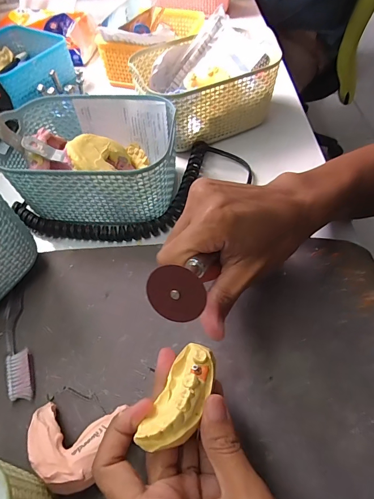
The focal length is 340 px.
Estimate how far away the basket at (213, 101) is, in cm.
43.0
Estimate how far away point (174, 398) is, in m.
0.193
